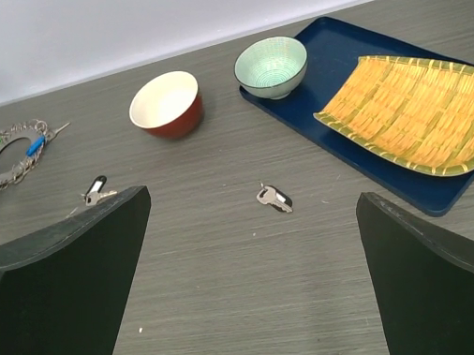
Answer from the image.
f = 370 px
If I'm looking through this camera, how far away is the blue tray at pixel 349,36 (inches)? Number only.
23.9
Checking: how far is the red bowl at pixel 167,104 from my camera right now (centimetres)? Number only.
59.0
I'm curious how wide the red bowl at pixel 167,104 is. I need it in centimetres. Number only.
11.5
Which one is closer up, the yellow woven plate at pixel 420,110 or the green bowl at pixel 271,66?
yellow woven plate
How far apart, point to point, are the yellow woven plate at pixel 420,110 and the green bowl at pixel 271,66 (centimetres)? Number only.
22.9
